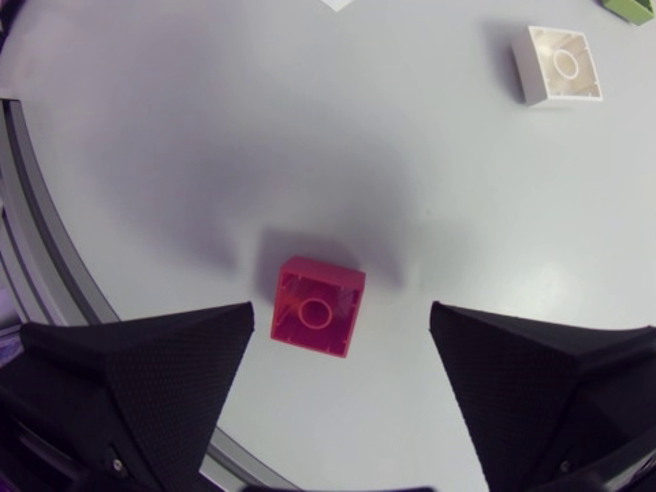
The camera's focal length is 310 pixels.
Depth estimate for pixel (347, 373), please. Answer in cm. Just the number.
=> 14.4
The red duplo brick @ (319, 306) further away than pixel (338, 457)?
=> no
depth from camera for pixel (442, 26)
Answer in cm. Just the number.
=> 10.4
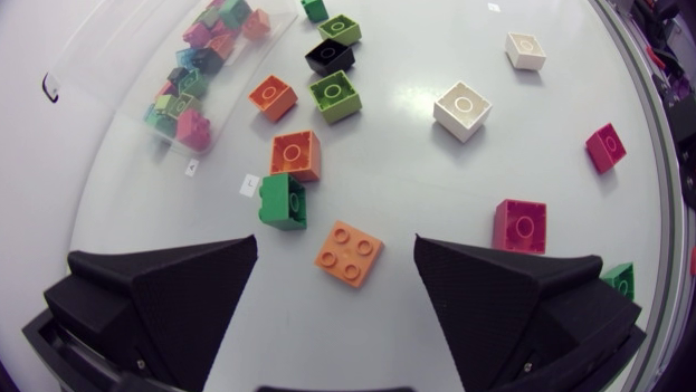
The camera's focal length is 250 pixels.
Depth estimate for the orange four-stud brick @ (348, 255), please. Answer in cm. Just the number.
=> 14.8
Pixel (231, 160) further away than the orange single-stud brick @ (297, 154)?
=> yes
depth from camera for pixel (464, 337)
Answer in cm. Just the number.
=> 6.7
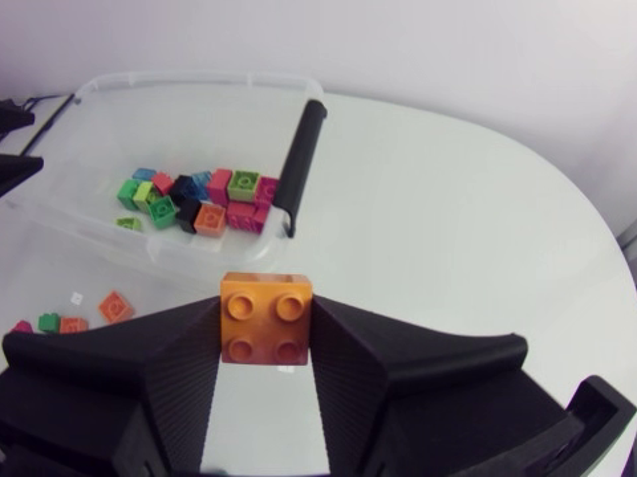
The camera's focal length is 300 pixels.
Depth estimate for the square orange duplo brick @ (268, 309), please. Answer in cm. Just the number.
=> 9.6
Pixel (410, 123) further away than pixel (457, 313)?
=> yes
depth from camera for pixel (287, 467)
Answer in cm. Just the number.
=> 23.7
